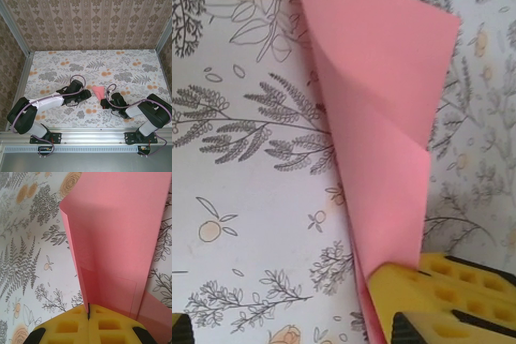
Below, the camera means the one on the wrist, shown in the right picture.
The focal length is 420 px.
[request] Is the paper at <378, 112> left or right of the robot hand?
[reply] Right!
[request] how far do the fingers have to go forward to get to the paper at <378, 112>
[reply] 9.9 centimeters.
